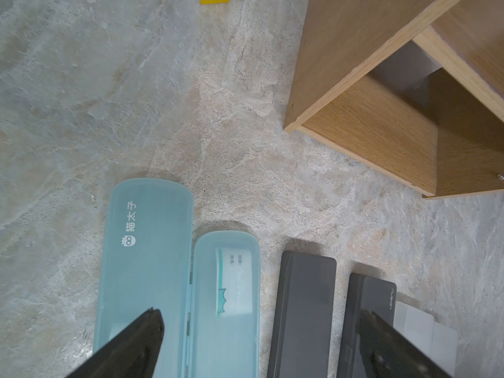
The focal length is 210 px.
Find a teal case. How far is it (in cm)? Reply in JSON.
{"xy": [154, 274], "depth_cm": 19.5}
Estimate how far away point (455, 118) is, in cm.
36.5
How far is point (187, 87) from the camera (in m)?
0.241
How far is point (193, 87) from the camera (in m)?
0.244
